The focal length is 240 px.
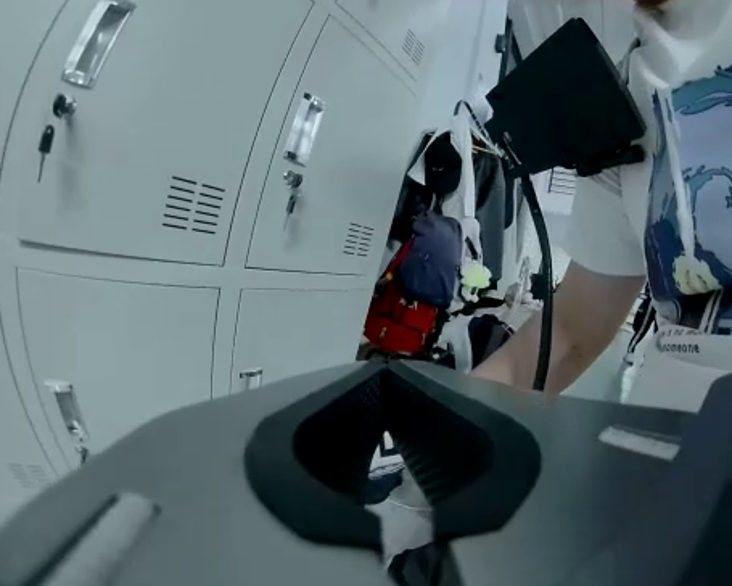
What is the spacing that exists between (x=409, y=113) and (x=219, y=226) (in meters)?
0.419

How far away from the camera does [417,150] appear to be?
104.0 centimetres

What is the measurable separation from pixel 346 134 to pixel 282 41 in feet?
0.559

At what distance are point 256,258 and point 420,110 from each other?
45.2cm

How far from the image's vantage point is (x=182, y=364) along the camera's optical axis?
31.4cm

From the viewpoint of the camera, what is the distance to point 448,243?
2.682ft

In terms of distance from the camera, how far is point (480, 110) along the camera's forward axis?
1.361 metres

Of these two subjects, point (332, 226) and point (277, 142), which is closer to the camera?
point (277, 142)

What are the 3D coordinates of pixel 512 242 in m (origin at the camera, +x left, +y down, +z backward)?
(-0.769, -0.245, -1.124)

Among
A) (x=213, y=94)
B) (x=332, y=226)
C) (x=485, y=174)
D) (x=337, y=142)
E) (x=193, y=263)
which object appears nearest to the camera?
(x=213, y=94)

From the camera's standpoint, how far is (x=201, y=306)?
306 mm

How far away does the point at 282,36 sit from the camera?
0.666 feet

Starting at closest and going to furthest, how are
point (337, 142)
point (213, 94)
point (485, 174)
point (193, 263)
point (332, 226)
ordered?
1. point (213, 94)
2. point (193, 263)
3. point (337, 142)
4. point (332, 226)
5. point (485, 174)

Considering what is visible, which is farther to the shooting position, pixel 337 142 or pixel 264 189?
pixel 337 142

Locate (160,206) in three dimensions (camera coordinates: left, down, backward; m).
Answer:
(0.236, -0.086, -0.220)

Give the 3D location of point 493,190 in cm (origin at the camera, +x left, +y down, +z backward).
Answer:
(-62.8, -48.9, -102.6)

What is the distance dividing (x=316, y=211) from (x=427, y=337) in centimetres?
73.8

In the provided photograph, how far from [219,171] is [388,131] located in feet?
1.020

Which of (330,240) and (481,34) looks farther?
(481,34)

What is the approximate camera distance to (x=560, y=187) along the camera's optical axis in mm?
3648

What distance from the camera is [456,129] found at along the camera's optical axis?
827mm

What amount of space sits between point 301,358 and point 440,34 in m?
0.803

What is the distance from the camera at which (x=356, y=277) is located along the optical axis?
479 millimetres
